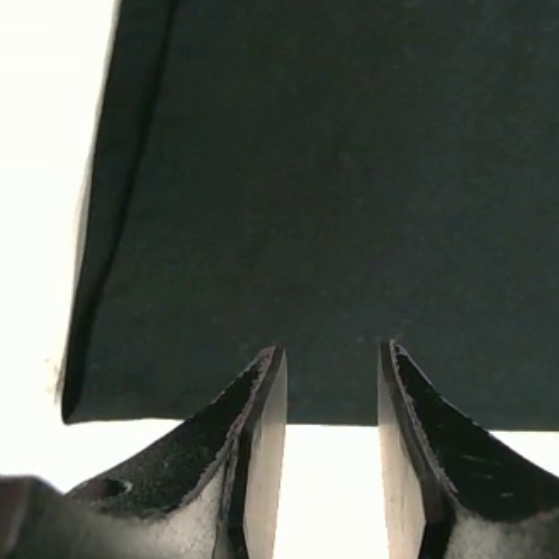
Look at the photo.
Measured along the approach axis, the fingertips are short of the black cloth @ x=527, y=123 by 11.6 cm.
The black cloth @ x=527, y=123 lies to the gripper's right.
